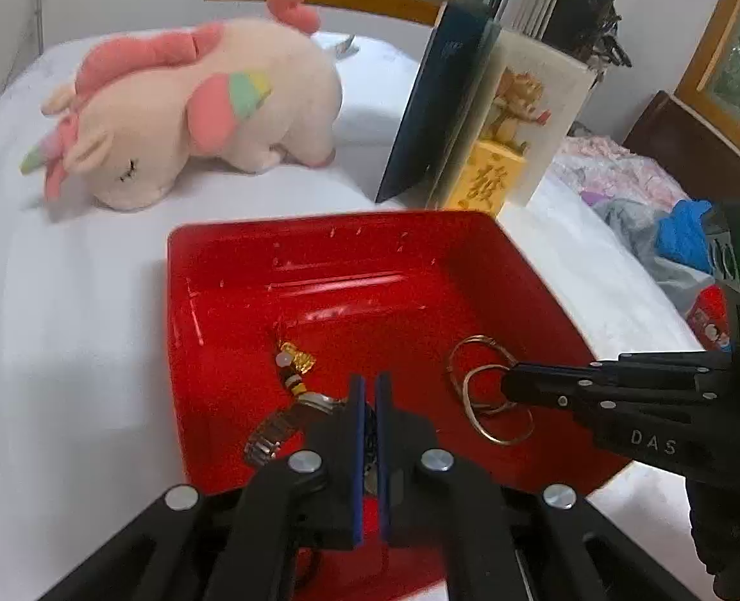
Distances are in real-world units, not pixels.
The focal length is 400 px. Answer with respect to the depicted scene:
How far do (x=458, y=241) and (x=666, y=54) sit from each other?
2773mm

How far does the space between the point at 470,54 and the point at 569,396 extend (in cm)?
32.0

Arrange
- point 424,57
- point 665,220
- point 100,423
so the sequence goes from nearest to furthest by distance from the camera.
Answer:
point 100,423 < point 424,57 < point 665,220

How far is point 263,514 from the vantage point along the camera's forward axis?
0.208 ft

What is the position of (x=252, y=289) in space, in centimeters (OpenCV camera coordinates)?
(-8.9, -0.8, 28.9)

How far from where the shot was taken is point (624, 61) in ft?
5.473

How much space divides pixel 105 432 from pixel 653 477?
422 millimetres

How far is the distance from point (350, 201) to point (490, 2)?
7.165ft

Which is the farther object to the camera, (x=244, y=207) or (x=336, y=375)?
(x=244, y=207)

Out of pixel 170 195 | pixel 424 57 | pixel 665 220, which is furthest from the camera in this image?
pixel 665 220

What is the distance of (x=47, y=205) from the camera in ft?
0.943

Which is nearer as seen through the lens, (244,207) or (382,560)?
(382,560)

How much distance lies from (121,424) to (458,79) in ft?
1.307

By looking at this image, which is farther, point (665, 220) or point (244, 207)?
point (665, 220)

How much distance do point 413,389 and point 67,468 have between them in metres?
0.237

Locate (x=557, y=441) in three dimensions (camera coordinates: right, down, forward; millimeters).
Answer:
(140, 107, 259)

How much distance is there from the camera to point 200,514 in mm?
63

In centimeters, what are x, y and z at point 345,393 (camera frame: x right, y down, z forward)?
(-1.6, 6.1, 25.6)

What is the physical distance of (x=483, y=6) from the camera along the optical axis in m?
1.729

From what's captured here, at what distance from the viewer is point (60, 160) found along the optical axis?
229 millimetres

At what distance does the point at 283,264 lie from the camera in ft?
0.930

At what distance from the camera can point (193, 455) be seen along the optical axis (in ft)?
0.540

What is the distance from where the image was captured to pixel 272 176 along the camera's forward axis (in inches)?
15.44
